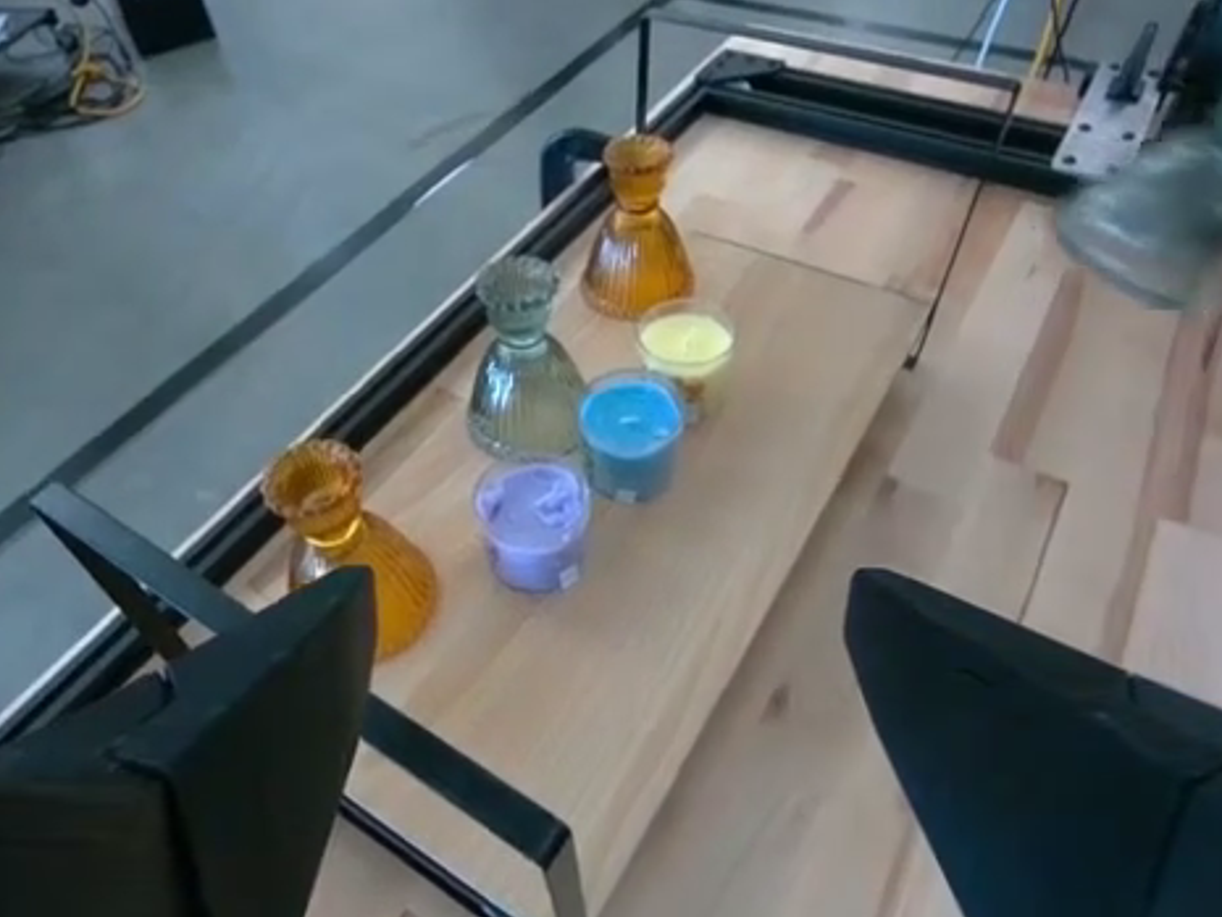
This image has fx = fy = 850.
What's the z-distance of the blue candle holder located at (632,408) from the camera?
(A) 411 mm
(B) 250 mm
Answer: A
Find the true width of the blue candle holder located at (632,408).
(A) 10 mm
(B) 21 mm
(C) 5 mm
(D) 44 mm
Answer: D
To grasp the purple candle holder located at (534,495), what opening width is needed?
(A) 28 mm
(B) 45 mm
Answer: B
I'd like the real length of the blue candle holder located at (632,408), please.
(A) 112 mm
(B) 65 mm
(C) 333 mm
(D) 193 mm
Answer: B
What's the distance to the purple candle holder located at (534,495) from the camera position?
(A) 835 mm
(B) 383 mm
Answer: B
